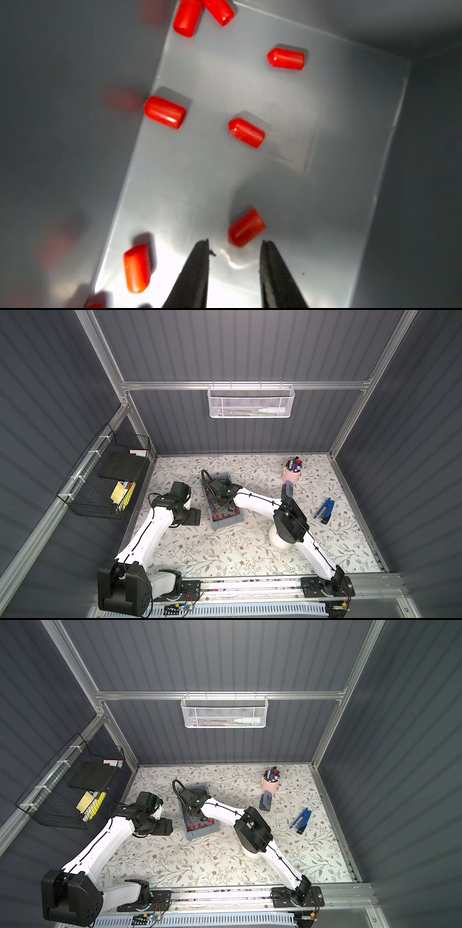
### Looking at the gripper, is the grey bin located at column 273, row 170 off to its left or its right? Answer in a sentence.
Relative to the gripper, the grey bin located at column 273, row 170 is on the right.

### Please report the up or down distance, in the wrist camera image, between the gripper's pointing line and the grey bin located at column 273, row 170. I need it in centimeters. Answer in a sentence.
On the wrist cam picture, the grey bin located at column 273, row 170 is away from where the fingers aim, vertically, by 1.5 cm up.

